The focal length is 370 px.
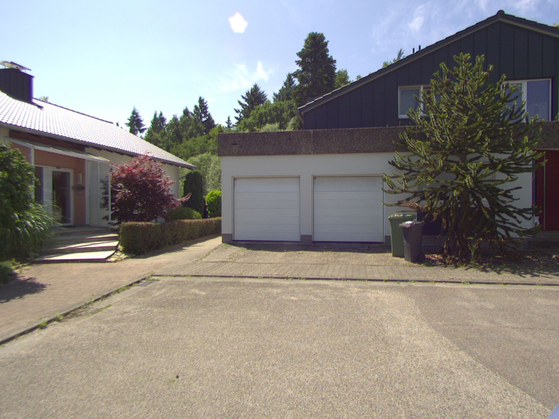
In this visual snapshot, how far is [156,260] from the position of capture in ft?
32.8

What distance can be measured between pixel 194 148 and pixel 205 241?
68.0m

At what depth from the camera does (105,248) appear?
10.7 metres

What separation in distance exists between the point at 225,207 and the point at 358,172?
14.9 feet

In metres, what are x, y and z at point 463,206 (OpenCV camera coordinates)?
(4.99, -0.08, 9.79)

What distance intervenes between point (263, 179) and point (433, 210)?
5575 mm

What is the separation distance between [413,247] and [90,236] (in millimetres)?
9693

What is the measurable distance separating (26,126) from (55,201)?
114 inches

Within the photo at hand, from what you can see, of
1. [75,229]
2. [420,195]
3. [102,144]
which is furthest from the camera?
[102,144]

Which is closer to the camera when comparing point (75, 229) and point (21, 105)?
point (75, 229)

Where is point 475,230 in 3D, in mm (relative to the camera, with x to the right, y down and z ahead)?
(4797, 503, 8823)

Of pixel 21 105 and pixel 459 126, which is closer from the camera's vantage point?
pixel 459 126

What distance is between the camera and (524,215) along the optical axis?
414 inches

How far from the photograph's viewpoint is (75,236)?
11.6m

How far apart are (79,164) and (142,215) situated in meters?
3.25

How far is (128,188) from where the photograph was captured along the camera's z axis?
501 inches

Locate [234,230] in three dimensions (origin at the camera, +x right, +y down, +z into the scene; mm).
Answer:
(-1531, 681, 12486)

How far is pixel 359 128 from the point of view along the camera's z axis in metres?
11.4

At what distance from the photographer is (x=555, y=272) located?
7.14 meters

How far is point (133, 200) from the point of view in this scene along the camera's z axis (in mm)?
13014

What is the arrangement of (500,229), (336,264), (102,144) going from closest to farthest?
(336,264) → (500,229) → (102,144)

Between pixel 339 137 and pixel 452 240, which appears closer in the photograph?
pixel 452 240

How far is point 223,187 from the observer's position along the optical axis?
12444mm
